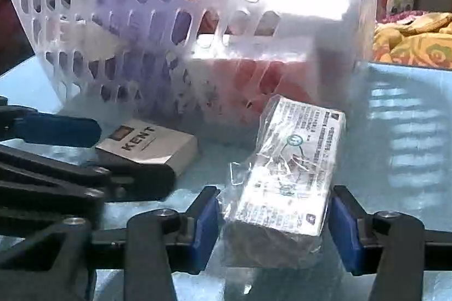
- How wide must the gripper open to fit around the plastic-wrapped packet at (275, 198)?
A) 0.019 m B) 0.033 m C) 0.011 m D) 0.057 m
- B
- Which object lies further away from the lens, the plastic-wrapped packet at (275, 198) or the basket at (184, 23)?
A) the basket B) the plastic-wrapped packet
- A
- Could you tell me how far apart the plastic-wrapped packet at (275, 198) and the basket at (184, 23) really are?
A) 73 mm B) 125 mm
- B
